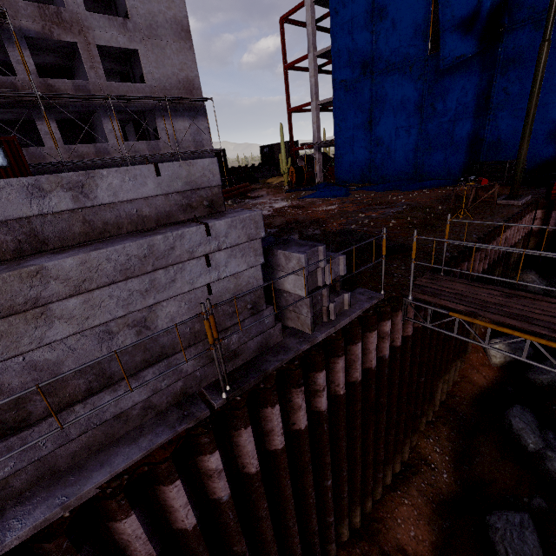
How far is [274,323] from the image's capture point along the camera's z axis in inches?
181

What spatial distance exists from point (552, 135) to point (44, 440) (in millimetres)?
23170

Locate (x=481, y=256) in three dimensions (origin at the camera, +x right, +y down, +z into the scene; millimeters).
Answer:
(6441, -673, 8789)

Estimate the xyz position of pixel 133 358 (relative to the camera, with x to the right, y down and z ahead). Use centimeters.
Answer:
(-170, 94, 327)

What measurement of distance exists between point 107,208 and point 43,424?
2.37 meters

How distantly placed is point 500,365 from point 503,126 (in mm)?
14651

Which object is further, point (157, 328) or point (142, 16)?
point (142, 16)

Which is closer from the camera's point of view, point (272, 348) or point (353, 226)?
point (272, 348)

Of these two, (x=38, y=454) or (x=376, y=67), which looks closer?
(x=38, y=454)

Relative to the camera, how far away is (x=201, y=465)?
352 cm

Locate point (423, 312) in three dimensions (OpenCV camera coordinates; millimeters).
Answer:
(3519, 830, 6723)

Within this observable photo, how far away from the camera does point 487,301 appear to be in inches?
205

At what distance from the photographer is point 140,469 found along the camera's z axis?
3.01 meters

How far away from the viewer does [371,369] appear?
18.8ft

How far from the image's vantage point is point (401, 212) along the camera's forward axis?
1283 cm

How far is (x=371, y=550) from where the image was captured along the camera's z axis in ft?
23.0

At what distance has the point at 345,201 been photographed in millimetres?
17469

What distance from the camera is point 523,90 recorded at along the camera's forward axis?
15.4m

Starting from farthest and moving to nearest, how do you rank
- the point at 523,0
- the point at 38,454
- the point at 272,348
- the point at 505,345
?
the point at 523,0 → the point at 505,345 → the point at 272,348 → the point at 38,454

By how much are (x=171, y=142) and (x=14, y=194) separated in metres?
24.9

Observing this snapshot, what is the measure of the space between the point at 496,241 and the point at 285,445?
985 centimetres

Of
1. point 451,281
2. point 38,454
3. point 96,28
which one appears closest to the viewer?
point 38,454

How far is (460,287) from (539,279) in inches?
370
